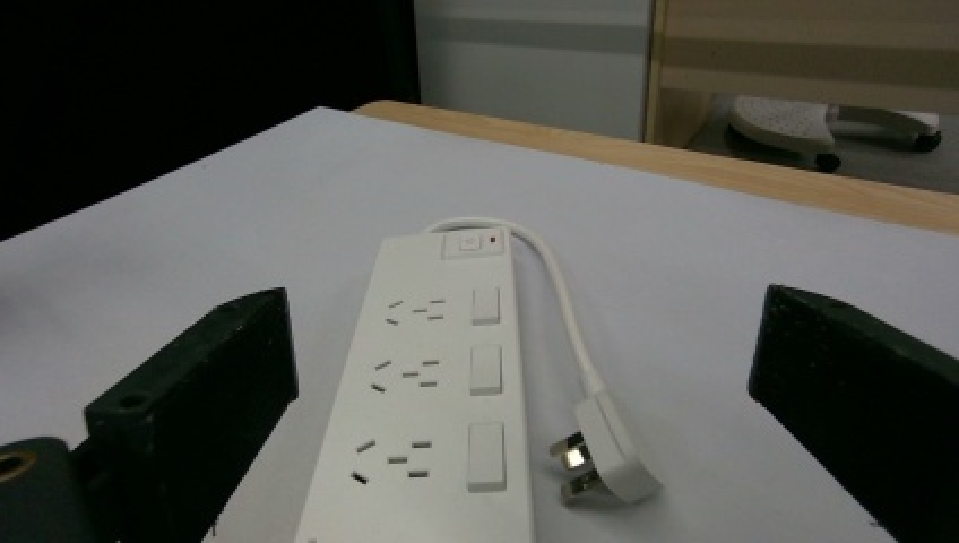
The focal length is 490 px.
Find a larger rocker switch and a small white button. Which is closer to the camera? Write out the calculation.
Larger rocker switch: at (485, 295), depth ~ 26.5 cm
Small white button: at (487, 462), depth ~ 18.7 cm
Depths: 18.7 < 26.5
Closer: small white button
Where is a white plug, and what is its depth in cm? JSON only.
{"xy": [600, 446], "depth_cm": 18.1}
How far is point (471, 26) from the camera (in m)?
1.545
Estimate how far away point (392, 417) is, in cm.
21.0
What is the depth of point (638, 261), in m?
0.315
